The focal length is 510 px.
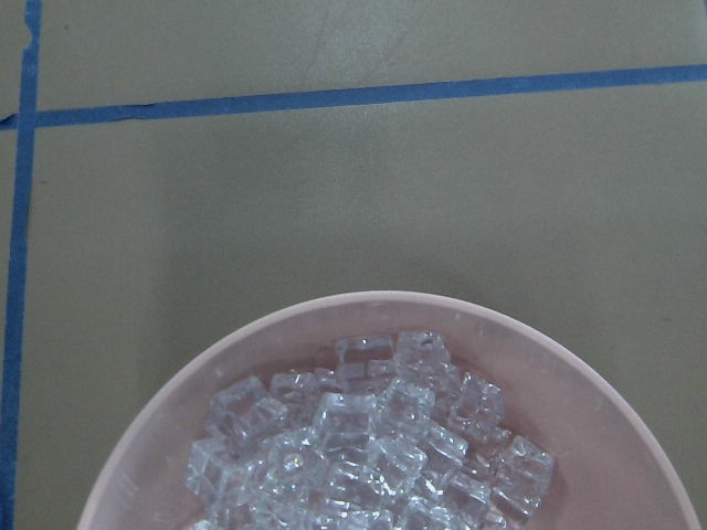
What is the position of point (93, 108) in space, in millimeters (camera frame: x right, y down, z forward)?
(-150, -89, 293)

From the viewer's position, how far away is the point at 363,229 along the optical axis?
11.00 inches

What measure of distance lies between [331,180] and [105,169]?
12.7 cm

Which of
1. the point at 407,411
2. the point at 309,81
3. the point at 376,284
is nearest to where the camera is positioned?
the point at 407,411

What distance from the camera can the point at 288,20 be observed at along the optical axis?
302 mm

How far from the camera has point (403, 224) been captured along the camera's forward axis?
0.917 ft

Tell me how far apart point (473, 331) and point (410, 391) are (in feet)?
0.145

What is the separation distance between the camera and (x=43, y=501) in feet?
0.835

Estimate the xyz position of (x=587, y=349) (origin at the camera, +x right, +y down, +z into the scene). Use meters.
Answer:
(0.122, 0.045, 0.268)

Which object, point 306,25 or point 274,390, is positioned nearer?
point 274,390

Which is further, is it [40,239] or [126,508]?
[40,239]

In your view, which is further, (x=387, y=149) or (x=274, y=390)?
(x=387, y=149)

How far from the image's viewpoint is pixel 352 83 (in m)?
0.294

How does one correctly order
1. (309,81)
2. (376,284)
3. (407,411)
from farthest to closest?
(309,81) → (376,284) → (407,411)

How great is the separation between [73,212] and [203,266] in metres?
0.080

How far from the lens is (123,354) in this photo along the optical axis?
268mm

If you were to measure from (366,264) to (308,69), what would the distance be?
0.393 feet

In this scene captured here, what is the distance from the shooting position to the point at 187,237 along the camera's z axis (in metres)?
0.279

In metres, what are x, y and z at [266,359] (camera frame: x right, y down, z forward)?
(-0.034, 0.037, 0.195)

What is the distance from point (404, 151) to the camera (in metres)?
0.287

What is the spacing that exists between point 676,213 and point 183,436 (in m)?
0.274

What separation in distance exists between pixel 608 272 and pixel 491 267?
63mm

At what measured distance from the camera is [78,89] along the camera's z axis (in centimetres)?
29.5
